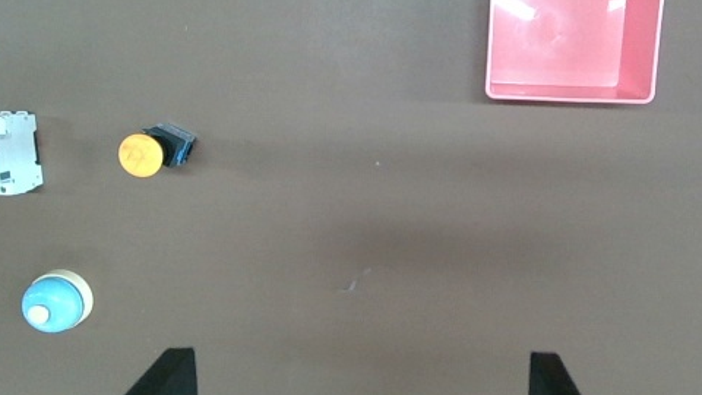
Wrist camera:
**How far away from the fingertips is the yellow cap near (141, 151)?
A) 21 cm
B) 41 cm**
B

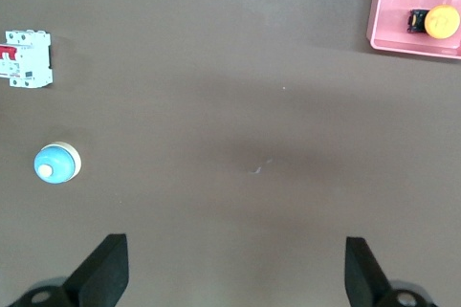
**How far away from the fingertips is the yellow cap near (441, 23)?
A) 8 cm
B) 83 cm
C) 38 cm
D) 17 cm**
C

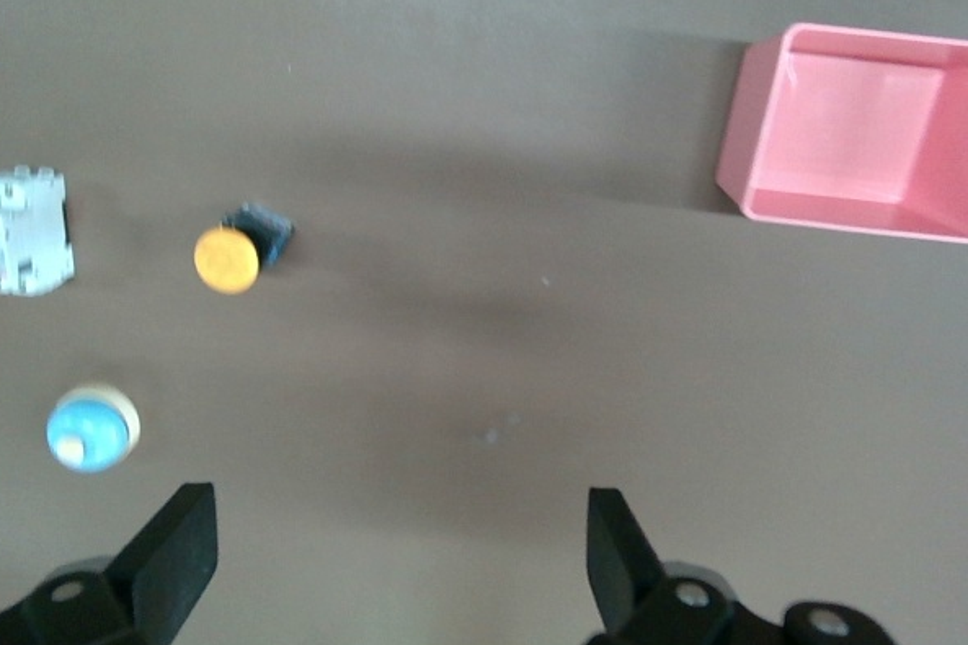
**How far away from the fingertips is the yellow cap near (226, 253)?
A) 55 cm
B) 248 cm
C) 117 cm
D) 26 cm**
D

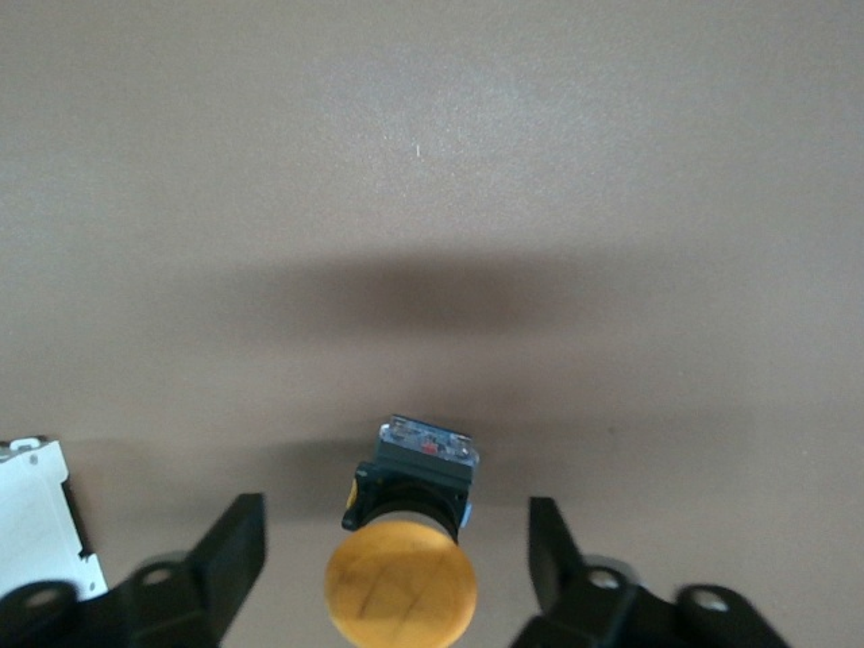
**How far away from the fingertips is the yellow button near (400, 587)?
A) 2 cm
B) 4 cm**
B

